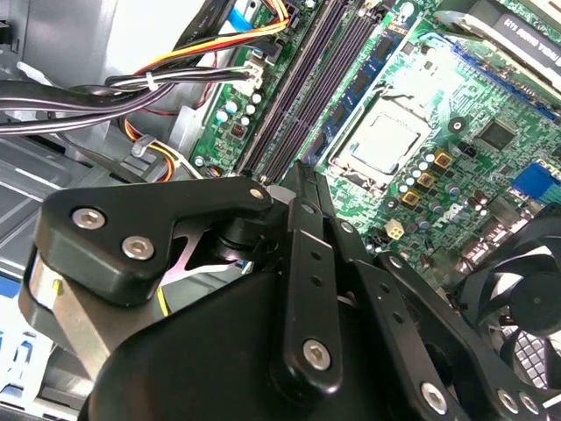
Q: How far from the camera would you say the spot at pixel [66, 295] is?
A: About 7.1 centimetres
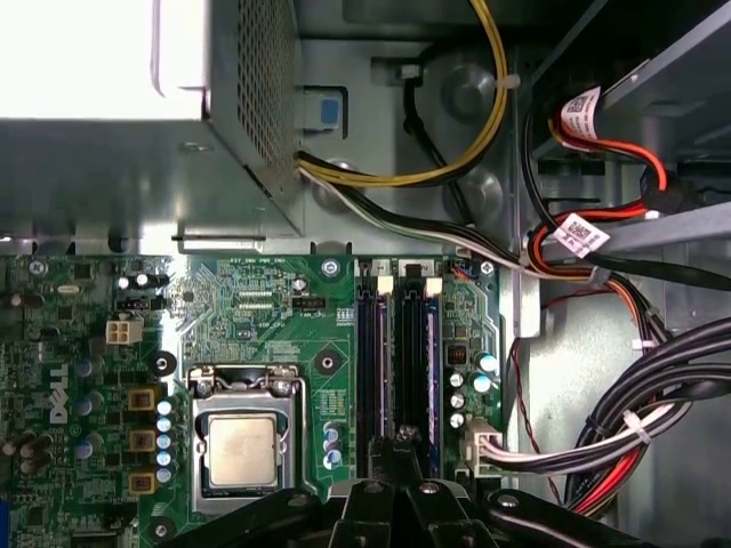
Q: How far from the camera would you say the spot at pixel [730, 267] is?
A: About 17.3 centimetres
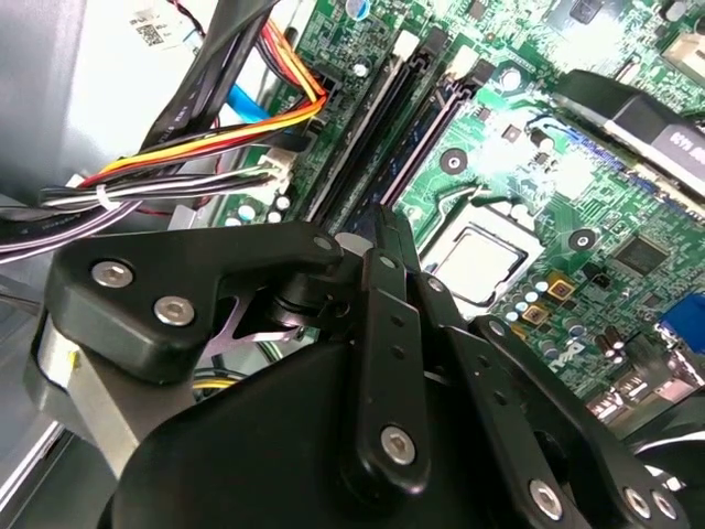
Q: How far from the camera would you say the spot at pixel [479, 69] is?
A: About 15.4 centimetres
